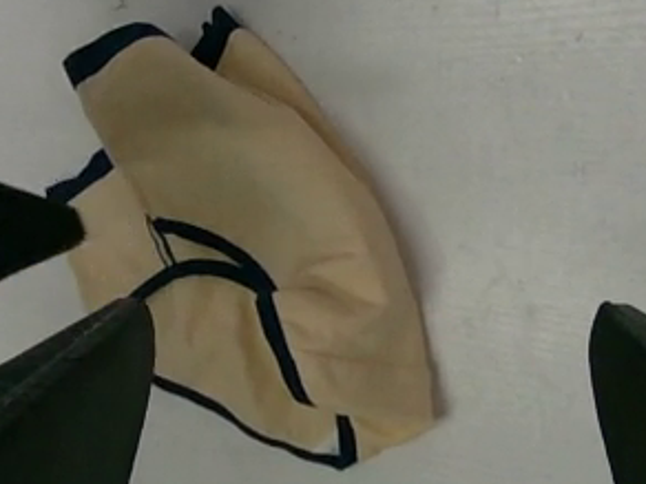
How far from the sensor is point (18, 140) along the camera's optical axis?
0.52 m

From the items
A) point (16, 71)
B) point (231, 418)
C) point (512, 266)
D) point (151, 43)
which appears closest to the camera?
point (512, 266)

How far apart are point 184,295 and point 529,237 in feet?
0.64

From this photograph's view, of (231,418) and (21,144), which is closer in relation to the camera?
(231,418)

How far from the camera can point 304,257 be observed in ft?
1.36

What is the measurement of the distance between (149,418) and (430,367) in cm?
18.7

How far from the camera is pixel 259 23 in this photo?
411mm

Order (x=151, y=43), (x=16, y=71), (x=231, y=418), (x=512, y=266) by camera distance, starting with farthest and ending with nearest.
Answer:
(x=16, y=71) → (x=231, y=418) → (x=151, y=43) → (x=512, y=266)

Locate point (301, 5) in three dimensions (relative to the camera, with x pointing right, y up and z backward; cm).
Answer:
(-0.9, 10.9, -39.6)

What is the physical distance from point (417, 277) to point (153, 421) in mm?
196

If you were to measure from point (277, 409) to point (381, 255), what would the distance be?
0.11m

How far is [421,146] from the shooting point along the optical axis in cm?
37.9

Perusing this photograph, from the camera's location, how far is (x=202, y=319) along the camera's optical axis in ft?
1.53

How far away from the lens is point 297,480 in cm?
45.6

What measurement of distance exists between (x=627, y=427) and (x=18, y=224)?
235 mm

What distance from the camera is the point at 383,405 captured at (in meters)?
0.41

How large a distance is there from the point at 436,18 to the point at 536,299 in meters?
0.13

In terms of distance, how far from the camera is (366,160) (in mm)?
395

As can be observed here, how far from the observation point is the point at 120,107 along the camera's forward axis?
422 mm

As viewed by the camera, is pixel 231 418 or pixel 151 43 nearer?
pixel 151 43

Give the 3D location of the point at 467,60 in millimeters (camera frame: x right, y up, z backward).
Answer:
(61, 76, -359)

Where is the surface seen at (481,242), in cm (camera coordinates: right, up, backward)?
(6.8, 0.0, -37.3)

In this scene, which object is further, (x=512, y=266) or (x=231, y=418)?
(x=231, y=418)
